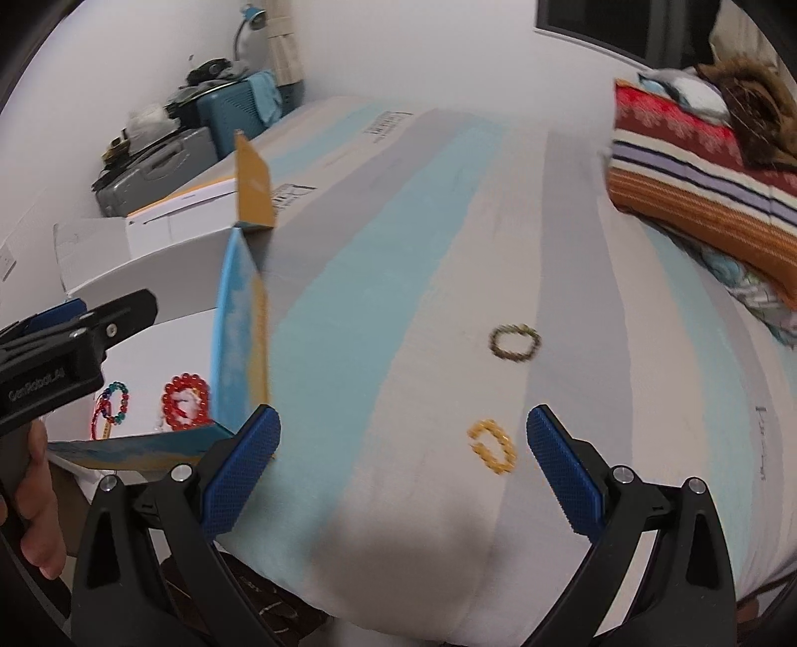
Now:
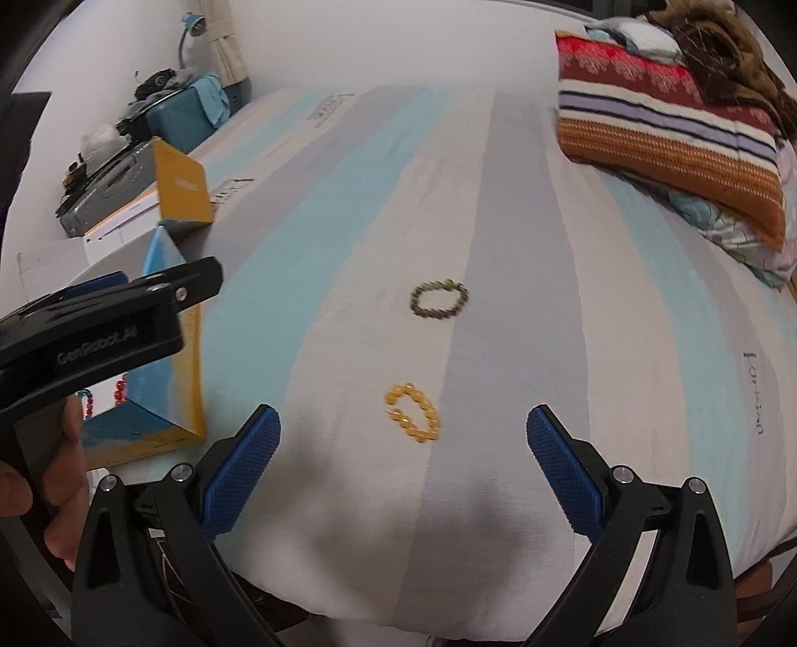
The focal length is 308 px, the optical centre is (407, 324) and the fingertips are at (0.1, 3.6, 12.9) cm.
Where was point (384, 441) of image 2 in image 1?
[467, 472]
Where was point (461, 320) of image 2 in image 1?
[534, 364]
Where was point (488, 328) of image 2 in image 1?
[557, 373]
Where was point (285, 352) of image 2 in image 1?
[368, 380]
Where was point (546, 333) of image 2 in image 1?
[603, 381]
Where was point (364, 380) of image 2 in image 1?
[449, 415]
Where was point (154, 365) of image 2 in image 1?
[234, 383]
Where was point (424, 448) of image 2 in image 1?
[501, 479]
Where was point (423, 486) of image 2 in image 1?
[498, 513]
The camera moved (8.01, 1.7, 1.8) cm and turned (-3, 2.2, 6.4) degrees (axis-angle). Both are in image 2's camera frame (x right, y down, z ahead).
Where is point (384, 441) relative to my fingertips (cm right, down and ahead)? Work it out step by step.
Same point in image 1: (467, 472)
Lens distortion: too large to triangulate
Depth by eye ≈ 25.2 cm
Right of the camera ≈ -2.0 cm
Down from the camera ≈ 10.1 cm
Offset = (right, down, depth) - fingertips = (-2.0, 10.1, 25.2) - (0.1, 3.6, 12.9) = (-2.1, 6.5, 12.3) cm
Is that point where the fingertips would close? no
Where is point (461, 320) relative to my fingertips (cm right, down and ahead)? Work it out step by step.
Same point in image 1: (534, 364)
Lens distortion: too large to triangulate
Depth by eye ≈ 32.1 cm
Right of the camera = (x - centre x) · depth / focal length = (461 - 407) · 32.1 / 308 = 5.6 cm
Down from the camera = (y - centre y) · depth / focal length = (320 - 324) · 32.1 / 308 = -0.4 cm
Offset = (right, down, depth) - fingertips = (5.6, -0.4, 32.1) - (0.1, 3.6, 12.9) = (5.5, -4.0, 19.2) cm
Is that point where the fingertips would close? no
